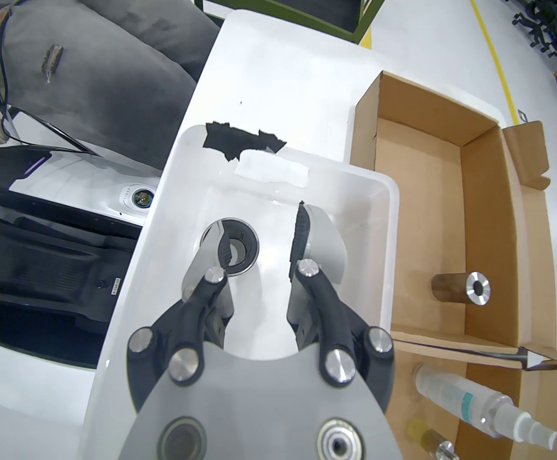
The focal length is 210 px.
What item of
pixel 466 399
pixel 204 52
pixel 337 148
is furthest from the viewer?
pixel 204 52

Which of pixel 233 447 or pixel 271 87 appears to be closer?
pixel 233 447

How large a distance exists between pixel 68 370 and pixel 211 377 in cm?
56.0

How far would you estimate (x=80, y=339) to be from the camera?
0.450 metres

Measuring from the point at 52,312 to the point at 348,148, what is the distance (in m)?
0.732

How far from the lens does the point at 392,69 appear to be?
0.361 meters

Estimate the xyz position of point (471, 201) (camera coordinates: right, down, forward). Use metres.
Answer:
(0.316, -0.032, 0.304)

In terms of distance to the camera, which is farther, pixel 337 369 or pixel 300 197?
pixel 300 197

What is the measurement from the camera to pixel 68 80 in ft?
1.025

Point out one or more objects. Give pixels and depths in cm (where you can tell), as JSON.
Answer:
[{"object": "white plastic bin", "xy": [383, 243], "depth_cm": 18.1}, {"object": "white bottle", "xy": [457, 403], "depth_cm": 18.3}, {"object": "dark bore", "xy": [242, 257]}, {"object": "metal cylinder", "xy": [461, 287], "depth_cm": 23.3}]

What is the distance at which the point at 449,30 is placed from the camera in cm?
152.9

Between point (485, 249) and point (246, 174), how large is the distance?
1.134ft

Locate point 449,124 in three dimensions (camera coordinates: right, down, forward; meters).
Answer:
(0.283, -0.154, 0.306)

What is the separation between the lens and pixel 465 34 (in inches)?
62.28

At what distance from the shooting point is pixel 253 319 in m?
0.237

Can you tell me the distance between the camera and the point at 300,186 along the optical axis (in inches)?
8.99

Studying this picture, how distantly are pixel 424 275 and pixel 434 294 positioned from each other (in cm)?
3.0

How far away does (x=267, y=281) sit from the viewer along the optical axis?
0.249 m
